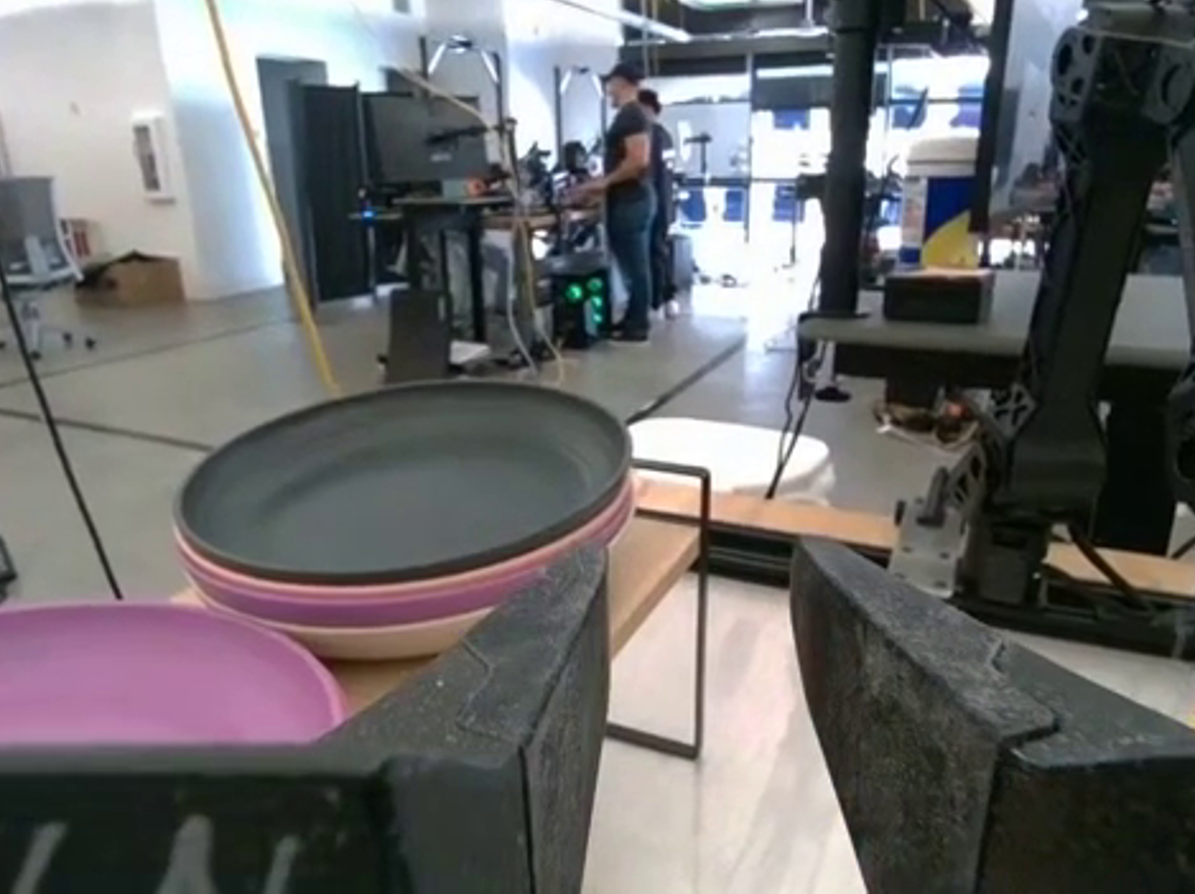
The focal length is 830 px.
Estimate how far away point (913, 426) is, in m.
3.388
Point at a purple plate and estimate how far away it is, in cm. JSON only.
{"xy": [108, 673], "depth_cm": 27.6}
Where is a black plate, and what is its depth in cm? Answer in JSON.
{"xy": [414, 482], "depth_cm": 39.4}
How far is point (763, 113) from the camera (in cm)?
466.3
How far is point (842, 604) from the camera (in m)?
0.085
